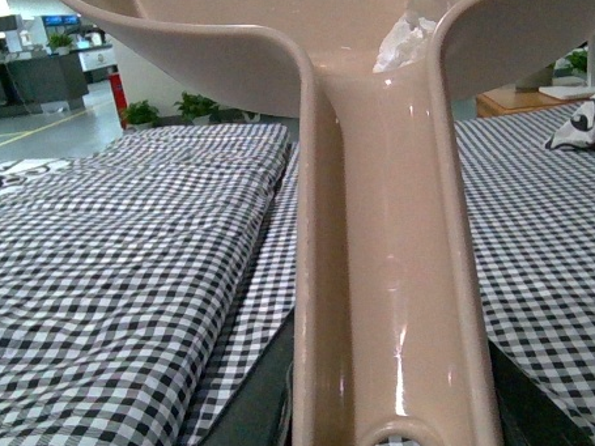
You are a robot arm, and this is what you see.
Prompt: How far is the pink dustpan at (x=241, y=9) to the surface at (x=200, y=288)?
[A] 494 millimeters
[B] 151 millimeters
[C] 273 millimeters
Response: A

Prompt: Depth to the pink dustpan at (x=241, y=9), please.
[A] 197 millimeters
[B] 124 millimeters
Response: A

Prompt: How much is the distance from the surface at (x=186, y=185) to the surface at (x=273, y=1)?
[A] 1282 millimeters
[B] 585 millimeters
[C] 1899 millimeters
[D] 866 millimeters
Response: D

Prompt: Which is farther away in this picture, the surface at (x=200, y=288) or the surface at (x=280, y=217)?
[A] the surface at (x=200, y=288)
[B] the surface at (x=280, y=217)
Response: B

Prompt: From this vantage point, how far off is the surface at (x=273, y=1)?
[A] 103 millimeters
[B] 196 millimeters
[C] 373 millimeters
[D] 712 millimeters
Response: B

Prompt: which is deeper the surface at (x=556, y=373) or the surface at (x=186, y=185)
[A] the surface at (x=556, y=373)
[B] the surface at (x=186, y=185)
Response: B

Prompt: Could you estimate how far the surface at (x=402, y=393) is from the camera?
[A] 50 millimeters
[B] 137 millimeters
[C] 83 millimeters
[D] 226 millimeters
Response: C

